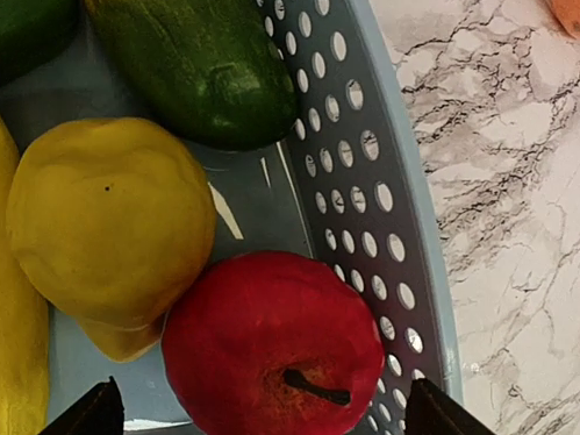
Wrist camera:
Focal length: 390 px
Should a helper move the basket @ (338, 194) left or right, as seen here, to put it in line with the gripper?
Left
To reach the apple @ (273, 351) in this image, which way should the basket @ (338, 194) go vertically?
Down
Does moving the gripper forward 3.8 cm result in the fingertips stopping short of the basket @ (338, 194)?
Yes
